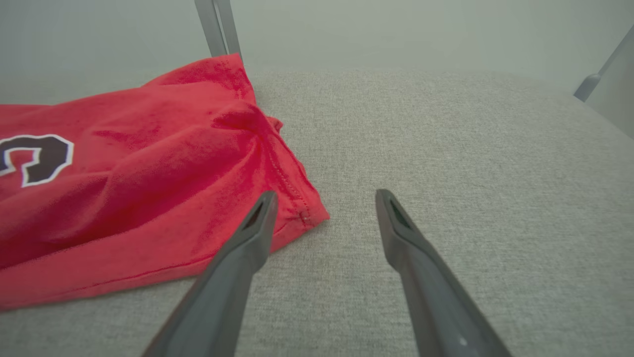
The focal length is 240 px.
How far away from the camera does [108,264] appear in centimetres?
11.4

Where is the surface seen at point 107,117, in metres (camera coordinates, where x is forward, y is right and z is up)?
(0.170, -0.149, 0.043)

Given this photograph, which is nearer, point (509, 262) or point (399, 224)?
point (399, 224)

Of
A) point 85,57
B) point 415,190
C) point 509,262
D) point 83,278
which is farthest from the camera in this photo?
point 85,57

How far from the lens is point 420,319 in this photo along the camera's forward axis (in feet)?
0.213

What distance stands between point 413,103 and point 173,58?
0.635 meters

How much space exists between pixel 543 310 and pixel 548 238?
48 millimetres

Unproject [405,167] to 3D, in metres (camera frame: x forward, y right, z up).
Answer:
(0.181, 0.066, 0.007)

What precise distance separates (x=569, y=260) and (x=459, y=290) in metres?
0.129

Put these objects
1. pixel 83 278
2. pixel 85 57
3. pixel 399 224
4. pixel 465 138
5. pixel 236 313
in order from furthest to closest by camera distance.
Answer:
1. pixel 85 57
2. pixel 465 138
3. pixel 83 278
4. pixel 399 224
5. pixel 236 313

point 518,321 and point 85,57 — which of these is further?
point 85,57

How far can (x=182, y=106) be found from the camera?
18.5 centimetres

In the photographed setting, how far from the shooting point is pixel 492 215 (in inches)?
6.03

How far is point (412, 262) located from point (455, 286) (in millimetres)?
13

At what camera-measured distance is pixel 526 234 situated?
0.475 feet

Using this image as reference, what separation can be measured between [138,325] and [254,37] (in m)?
0.621

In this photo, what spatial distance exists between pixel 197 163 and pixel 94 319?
0.090m

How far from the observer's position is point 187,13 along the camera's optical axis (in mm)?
545

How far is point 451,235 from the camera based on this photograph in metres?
0.144

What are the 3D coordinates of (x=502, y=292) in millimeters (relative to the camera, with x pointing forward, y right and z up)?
(122, 95, -59)

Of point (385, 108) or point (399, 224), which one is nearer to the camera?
point (399, 224)

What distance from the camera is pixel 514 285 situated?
0.408 ft

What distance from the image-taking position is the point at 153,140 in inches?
6.53
